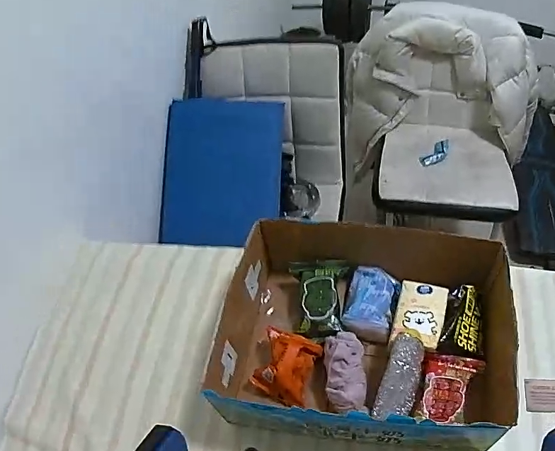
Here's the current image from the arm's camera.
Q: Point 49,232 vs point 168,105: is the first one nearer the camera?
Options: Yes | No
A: Yes
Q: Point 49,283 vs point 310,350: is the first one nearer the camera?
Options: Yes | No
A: No
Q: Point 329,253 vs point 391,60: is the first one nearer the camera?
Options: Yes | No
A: Yes
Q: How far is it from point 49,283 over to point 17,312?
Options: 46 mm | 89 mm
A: 89 mm
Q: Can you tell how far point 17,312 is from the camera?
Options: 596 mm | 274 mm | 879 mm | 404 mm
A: 596 mm
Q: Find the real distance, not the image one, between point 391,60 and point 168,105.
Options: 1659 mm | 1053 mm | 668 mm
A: 668 mm
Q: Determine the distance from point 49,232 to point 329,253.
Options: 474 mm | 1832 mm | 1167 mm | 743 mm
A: 474 mm
